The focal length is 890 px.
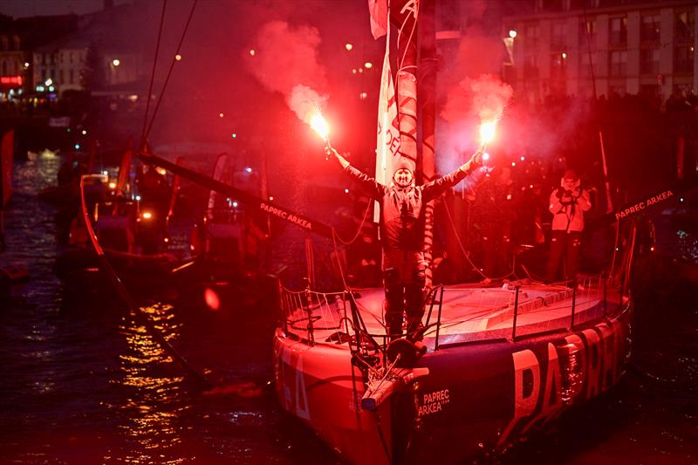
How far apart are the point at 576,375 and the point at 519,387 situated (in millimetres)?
1283

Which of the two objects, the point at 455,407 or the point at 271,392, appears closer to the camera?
the point at 455,407

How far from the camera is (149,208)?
28.0m

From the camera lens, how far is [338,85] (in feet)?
55.4

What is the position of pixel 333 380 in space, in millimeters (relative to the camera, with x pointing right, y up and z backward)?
(-168, -1634, -9828)

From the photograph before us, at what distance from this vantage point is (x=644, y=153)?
45.1m

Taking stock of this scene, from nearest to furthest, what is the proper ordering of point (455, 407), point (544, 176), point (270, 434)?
point (455, 407)
point (270, 434)
point (544, 176)

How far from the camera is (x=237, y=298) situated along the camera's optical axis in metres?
20.5

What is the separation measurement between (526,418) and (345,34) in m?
6.85

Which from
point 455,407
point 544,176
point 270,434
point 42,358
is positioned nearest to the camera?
point 455,407

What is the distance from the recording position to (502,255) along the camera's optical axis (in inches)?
620

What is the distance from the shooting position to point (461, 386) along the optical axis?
9.71 m

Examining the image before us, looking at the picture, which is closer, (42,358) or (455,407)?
(455,407)

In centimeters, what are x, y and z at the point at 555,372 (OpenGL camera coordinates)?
(251, -171, -1084)

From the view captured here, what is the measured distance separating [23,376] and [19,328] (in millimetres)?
4216

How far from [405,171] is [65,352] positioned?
994 cm

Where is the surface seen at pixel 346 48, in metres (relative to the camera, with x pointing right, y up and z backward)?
(-0.03, 2.93, -14.22)

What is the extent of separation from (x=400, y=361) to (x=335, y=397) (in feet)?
3.17

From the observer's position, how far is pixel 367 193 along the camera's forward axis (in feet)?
35.2

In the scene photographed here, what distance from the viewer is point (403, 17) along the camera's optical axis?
446 inches

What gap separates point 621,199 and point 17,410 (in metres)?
26.2

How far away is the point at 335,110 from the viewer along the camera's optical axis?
2066 cm
